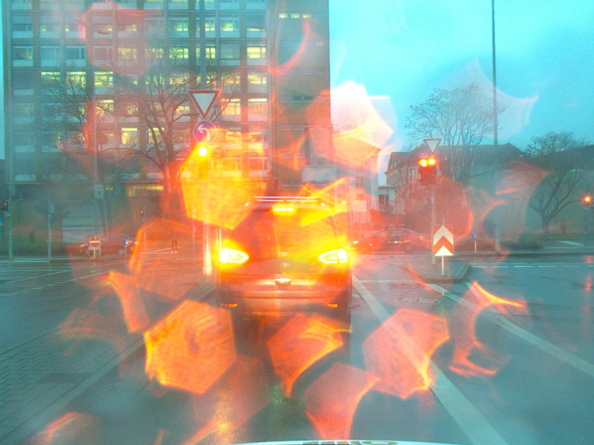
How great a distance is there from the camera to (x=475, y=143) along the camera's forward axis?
14868 mm

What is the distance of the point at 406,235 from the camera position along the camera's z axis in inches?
603

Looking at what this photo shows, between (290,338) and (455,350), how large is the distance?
28.2 ft

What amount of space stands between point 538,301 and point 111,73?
11.7 m

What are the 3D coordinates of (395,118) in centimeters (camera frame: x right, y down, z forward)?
(305, -306, 1835)

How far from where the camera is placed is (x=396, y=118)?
59.9 ft

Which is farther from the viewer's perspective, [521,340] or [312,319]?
[521,340]

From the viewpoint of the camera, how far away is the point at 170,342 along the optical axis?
7.49 metres

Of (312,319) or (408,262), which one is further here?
(408,262)

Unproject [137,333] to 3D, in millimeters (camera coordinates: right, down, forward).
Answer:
(-1974, 1312, 7538)

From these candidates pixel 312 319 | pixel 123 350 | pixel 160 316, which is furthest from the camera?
pixel 160 316

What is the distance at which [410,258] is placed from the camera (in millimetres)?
15320

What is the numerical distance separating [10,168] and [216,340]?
82.1 meters

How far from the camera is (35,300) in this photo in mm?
30347

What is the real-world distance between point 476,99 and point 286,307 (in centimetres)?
1247

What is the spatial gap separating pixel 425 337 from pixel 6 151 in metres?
78.2

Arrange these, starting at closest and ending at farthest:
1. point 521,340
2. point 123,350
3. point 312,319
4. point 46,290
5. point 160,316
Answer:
point 123,350 → point 312,319 → point 160,316 → point 521,340 → point 46,290

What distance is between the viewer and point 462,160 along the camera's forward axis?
49.2 feet

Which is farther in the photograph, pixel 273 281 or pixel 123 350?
pixel 273 281

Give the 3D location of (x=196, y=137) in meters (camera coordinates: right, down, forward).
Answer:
(-2.56, -2.07, 15.37)

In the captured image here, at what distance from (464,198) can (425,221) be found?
1139 millimetres

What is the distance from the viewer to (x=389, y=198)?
50.5 feet

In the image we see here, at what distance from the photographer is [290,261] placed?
7.55 meters
